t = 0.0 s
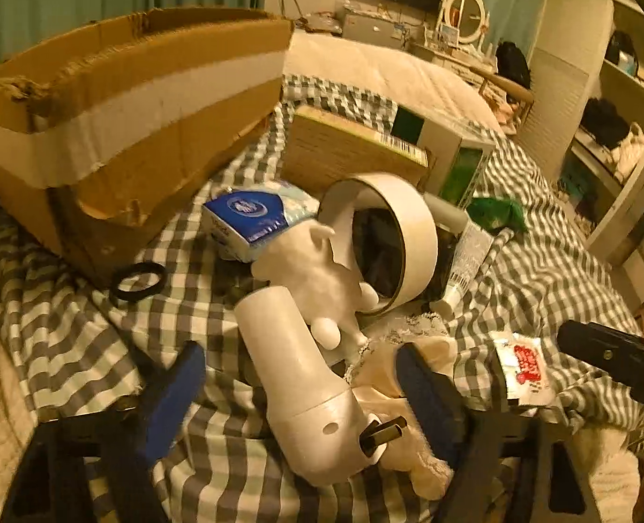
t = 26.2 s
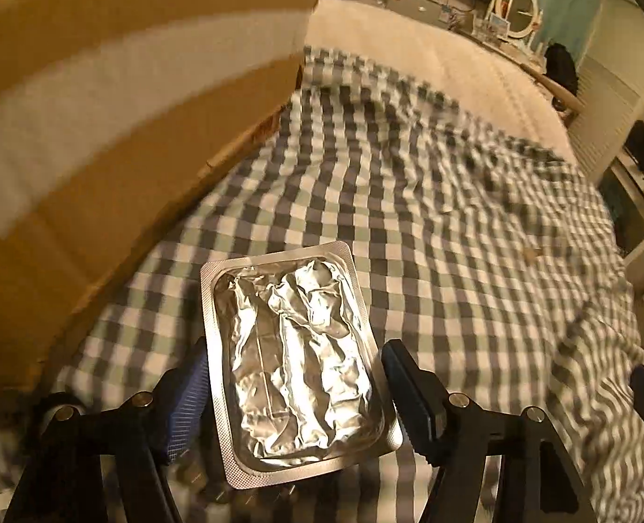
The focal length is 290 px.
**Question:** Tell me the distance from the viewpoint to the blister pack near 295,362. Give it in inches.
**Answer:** I'd estimate 4.0 in.

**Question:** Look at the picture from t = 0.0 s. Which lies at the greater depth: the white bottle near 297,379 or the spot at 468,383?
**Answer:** That would be the spot at 468,383.

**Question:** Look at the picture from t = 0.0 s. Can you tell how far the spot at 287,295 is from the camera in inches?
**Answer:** It's roughly 5.2 in from the lens.

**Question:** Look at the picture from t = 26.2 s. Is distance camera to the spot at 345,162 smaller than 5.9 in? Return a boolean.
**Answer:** false

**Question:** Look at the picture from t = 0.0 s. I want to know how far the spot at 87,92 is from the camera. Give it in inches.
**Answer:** The camera is 2.7 in from the spot at 87,92.

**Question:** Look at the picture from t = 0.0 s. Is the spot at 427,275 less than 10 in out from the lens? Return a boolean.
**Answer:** true

